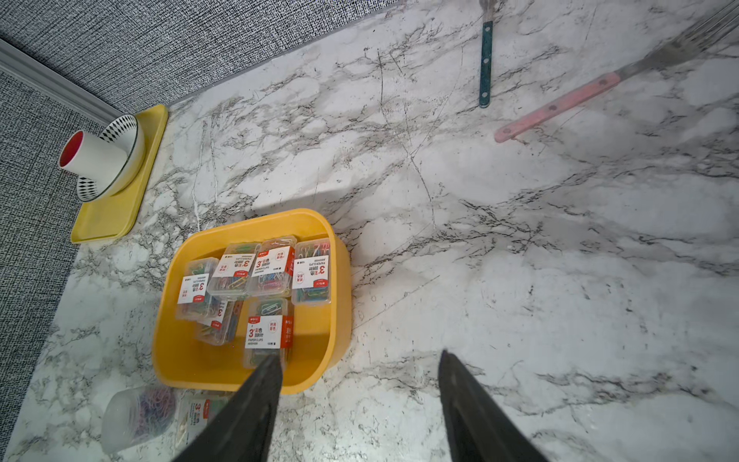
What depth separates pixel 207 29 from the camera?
49.2 cm

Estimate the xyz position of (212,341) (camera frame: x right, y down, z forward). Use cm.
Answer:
(-18.4, 13.7, 32.3)

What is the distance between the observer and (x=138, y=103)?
2.134 feet

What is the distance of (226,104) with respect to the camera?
1.785 ft

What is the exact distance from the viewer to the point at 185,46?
521 mm

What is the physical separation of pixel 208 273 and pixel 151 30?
491 mm

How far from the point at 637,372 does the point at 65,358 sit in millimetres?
812

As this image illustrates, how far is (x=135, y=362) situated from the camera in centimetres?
40.4

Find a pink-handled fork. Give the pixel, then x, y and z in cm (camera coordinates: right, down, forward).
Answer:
[560, 103], at (21.0, -11.7, 26.9)

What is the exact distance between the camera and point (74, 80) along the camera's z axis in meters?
0.60

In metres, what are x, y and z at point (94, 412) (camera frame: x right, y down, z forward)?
(-0.412, 0.274, 0.402)

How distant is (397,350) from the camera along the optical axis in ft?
0.87

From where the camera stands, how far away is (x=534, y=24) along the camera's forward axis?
321 mm

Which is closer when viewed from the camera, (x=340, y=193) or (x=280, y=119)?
(x=340, y=193)

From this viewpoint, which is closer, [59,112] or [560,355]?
[560,355]

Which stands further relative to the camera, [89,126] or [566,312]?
[89,126]

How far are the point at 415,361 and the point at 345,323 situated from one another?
3.05 inches

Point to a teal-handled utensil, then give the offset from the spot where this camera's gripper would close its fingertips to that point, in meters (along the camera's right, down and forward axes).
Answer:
(485, 64), offset (0.155, -0.235, 0.224)

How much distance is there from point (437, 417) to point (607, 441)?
0.12 meters
